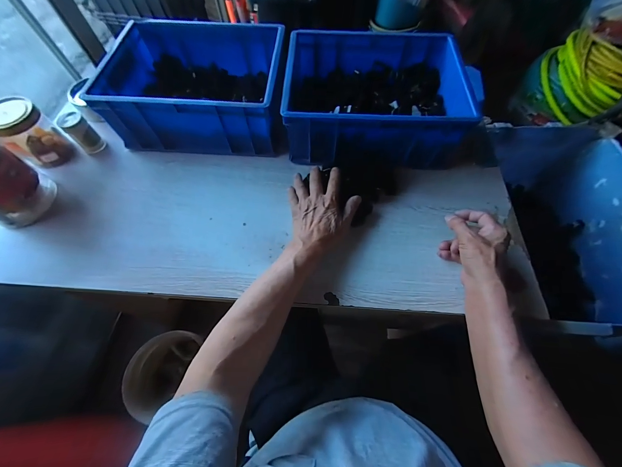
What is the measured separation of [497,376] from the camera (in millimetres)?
334

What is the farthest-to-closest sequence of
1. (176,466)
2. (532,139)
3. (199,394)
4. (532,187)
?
(532,187)
(532,139)
(199,394)
(176,466)

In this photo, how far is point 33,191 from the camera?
0.48 metres

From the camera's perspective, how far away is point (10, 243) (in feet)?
1.58

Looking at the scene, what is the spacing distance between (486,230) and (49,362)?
1.39 metres

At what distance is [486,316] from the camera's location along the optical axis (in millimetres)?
363

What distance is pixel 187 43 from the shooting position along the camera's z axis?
0.59 meters

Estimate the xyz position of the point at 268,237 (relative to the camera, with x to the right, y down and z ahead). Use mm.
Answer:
(-79, 7, 486)

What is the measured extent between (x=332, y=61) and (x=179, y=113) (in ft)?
1.16

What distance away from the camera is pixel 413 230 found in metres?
0.48

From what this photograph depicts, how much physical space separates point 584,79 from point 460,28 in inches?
25.29

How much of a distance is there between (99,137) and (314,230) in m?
0.52

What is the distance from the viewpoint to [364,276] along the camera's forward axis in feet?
1.48

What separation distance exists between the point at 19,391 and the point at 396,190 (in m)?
1.33

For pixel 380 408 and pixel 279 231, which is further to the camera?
pixel 279 231

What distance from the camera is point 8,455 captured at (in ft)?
2.22

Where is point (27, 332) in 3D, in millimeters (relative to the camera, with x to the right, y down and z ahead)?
(-951, 331, 883)

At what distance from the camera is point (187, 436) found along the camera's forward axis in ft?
0.79

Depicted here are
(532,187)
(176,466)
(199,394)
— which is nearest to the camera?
(176,466)

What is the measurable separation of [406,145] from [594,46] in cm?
148.7

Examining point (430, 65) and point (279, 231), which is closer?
point (279, 231)

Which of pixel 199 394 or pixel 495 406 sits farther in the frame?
pixel 495 406

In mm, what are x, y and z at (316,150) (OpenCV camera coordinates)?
(10, -164, 519)
